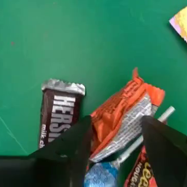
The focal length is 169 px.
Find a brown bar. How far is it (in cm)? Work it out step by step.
Pixel: (58, 112)
Endpoints: (40, 113), (79, 115)
Size in pixels = √((79 − 40)² + (115 − 113)²) = 39 px
Actual size ≈ 2.7 cm
Distance from the camera = focal length × actual size / size in pixels = 169 × 2.7 / 39 = 11.7 cm
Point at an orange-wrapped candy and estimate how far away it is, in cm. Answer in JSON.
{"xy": [123, 120], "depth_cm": 10.7}
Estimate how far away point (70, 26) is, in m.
0.13
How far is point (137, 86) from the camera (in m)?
0.11
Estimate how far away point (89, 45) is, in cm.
12.5
